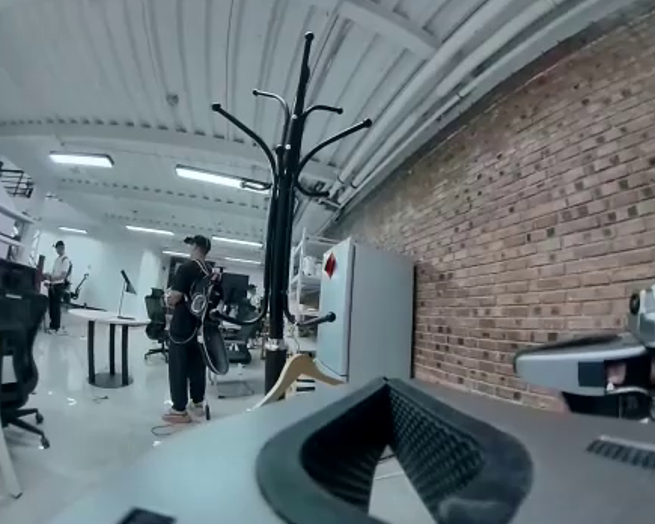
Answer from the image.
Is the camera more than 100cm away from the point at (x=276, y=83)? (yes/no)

yes

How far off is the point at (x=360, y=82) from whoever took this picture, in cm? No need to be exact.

167cm

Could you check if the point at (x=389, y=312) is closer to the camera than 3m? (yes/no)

yes

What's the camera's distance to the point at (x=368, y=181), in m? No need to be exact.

2.54m

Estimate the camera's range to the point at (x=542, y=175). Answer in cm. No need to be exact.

75cm

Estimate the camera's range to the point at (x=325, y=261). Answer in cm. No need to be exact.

172cm

